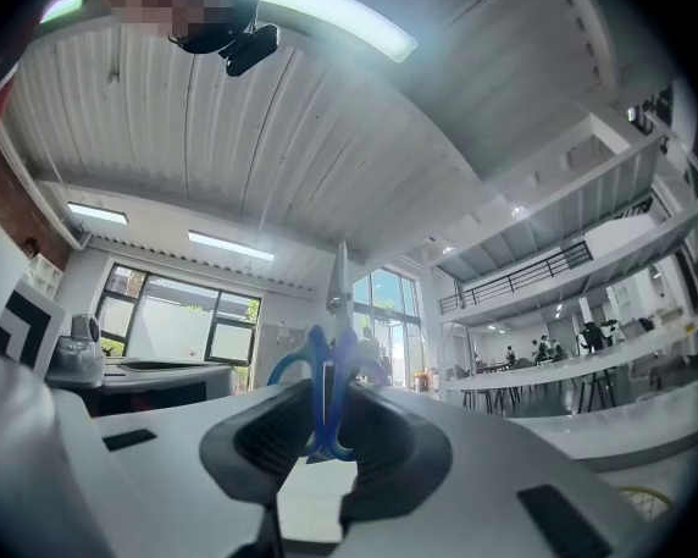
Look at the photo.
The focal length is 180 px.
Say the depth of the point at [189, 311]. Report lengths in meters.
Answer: The z-distance from the camera to the point at [189, 311] is 3.02 metres.
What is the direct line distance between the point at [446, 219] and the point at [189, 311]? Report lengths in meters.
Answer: The point at [446, 219] and the point at [189, 311] sit about 4.75 metres from each other.
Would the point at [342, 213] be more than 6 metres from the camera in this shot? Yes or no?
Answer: No.
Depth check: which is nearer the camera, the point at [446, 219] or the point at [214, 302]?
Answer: Depth-wise, of the point at [446, 219] and the point at [214, 302], the nearer is the point at [446, 219].
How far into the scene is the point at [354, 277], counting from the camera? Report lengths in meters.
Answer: Looking through the camera, the point at [354, 277] is about 3.36 metres away.
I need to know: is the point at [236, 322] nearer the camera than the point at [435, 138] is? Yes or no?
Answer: No.
